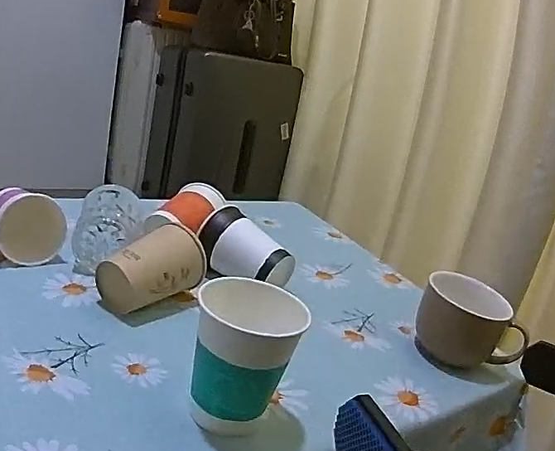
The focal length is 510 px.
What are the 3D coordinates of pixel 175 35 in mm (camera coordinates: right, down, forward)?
(-306, -625, 1573)

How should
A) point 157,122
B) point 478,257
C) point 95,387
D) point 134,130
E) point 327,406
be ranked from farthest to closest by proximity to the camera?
1. point 134,130
2. point 157,122
3. point 478,257
4. point 327,406
5. point 95,387

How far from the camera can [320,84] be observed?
4.891 feet

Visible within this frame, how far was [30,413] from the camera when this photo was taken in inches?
11.52

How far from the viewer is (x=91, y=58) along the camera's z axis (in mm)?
1650

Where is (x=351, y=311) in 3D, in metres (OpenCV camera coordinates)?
(0.085, 0.093, 0.566)

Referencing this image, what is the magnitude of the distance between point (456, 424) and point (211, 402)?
10.06 inches

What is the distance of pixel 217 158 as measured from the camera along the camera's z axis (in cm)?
148.6

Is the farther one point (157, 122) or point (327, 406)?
point (157, 122)

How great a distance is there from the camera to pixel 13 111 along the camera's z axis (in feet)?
5.13

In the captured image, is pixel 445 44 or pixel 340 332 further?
pixel 445 44

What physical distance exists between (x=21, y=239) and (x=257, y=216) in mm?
392

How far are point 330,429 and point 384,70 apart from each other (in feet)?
3.69

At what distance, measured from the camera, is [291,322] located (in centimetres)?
34.3

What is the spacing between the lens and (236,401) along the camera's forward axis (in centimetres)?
31.9

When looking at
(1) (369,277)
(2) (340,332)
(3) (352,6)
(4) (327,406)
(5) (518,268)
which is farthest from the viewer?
(3) (352,6)

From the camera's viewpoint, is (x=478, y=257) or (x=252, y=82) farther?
(x=252, y=82)

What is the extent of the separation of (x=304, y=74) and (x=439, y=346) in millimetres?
1197

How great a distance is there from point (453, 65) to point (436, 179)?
0.27 metres

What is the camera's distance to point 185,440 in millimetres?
316

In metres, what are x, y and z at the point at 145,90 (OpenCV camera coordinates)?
(-0.426, -0.457, 1.638)

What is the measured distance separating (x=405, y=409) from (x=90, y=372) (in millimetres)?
264

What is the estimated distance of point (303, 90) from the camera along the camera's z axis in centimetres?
154.0
